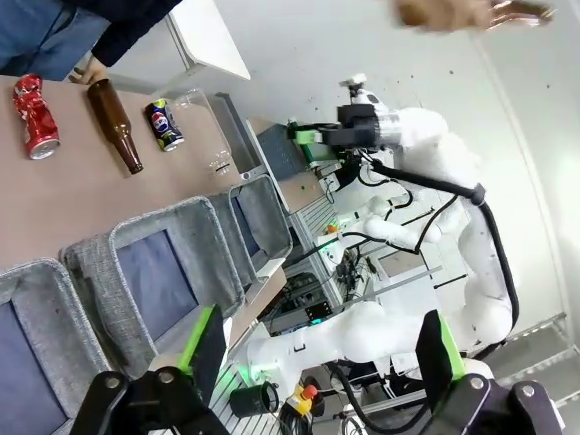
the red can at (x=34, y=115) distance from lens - 0.435 m
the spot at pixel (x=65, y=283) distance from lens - 0.321 m
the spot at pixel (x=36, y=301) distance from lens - 0.336 m
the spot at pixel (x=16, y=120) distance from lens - 0.442 m
